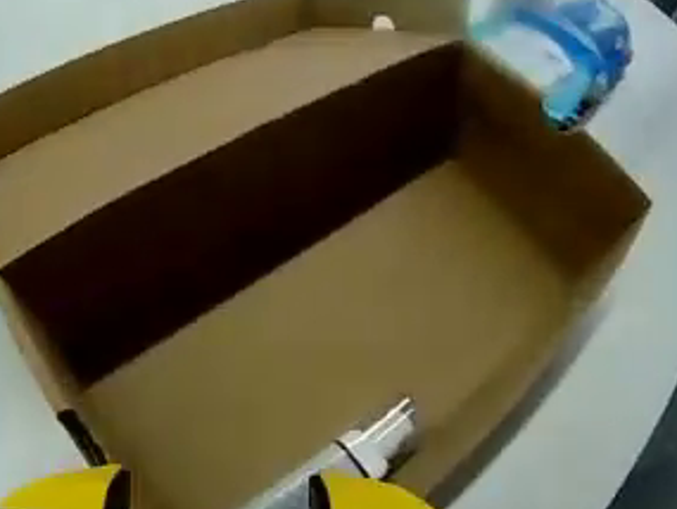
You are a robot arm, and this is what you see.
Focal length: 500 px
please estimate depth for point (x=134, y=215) Approximately 0.191 m.
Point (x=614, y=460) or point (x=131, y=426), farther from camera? Point (x=614, y=460) is deeper.
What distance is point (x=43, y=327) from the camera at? Somewhere near 0.183 m.
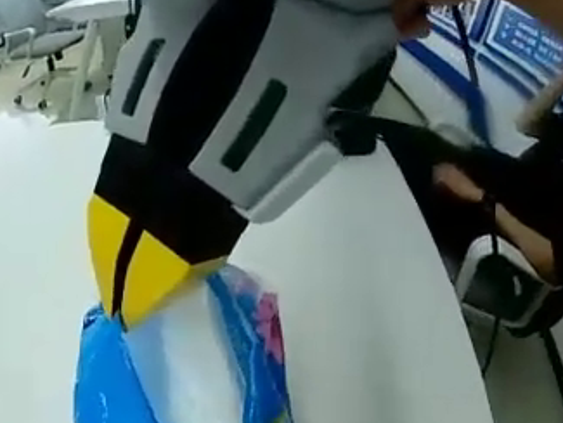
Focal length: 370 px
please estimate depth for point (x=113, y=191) Approximately 0.110 m.
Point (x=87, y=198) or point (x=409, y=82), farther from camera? Point (x=409, y=82) is deeper.
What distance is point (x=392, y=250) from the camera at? Somewhere near 0.382 m.
